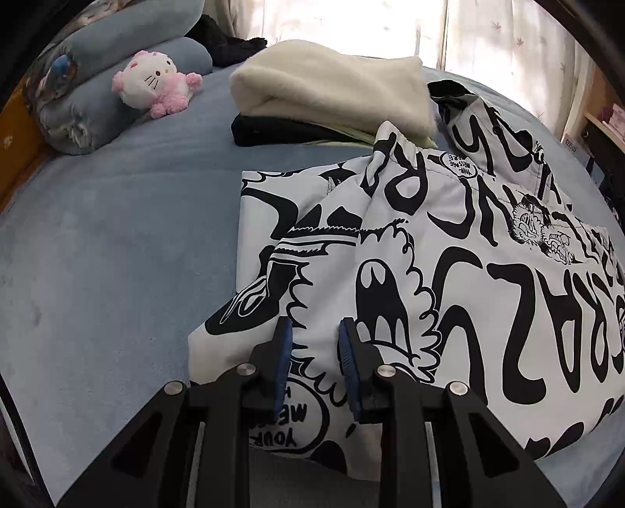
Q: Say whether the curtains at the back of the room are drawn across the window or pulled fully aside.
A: The curtains are drawn across the window.
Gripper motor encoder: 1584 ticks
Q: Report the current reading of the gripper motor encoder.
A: The gripper motor encoder reads 1584 ticks.
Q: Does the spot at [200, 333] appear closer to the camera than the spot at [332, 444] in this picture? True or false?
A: False
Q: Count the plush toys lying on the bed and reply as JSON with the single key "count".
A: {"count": 1}
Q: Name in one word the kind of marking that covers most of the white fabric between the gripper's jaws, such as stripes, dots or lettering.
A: Lettering
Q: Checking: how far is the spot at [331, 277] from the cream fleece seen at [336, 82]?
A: 24.9 centimeters
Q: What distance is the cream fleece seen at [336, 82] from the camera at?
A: 23.2 centimeters
